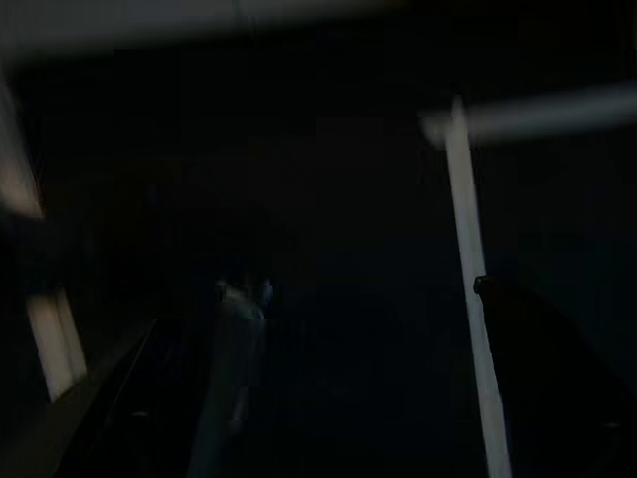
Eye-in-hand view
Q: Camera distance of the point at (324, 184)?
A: roughly 66.3 cm
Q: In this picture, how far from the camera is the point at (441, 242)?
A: roughly 67.5 cm
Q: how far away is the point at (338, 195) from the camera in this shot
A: roughly 66.5 cm
